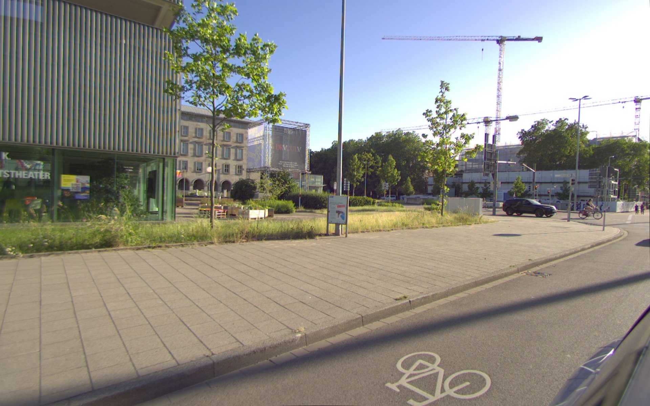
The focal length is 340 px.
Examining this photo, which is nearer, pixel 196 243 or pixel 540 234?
pixel 196 243

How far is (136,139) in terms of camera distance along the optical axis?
13.0m

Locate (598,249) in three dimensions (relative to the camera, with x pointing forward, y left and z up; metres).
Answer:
(10.68, -8.82, -1.53)

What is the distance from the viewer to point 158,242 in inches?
307

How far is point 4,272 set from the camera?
5.09 m

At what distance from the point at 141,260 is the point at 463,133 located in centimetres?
1696

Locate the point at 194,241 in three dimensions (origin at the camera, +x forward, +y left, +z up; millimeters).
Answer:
(8067, 3038, -981)

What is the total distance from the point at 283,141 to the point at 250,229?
26.6m

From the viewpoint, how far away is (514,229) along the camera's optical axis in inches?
574

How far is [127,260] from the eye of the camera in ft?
20.3

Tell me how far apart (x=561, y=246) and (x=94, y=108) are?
53.7 feet

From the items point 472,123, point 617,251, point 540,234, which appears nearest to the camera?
point 617,251

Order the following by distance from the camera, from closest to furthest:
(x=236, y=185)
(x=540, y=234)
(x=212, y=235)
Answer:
(x=212, y=235)
(x=540, y=234)
(x=236, y=185)

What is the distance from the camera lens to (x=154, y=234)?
29.2 ft

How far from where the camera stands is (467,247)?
9202 millimetres

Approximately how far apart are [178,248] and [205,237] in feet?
3.68

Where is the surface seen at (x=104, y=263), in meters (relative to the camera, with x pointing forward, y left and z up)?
(5.87, 3.78, -1.08)

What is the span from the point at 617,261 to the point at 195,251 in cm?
1040

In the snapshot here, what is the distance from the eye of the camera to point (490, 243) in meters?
10.3

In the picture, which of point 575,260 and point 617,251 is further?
point 617,251

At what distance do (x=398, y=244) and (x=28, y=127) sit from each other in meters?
12.5

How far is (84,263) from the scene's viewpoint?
5.79m
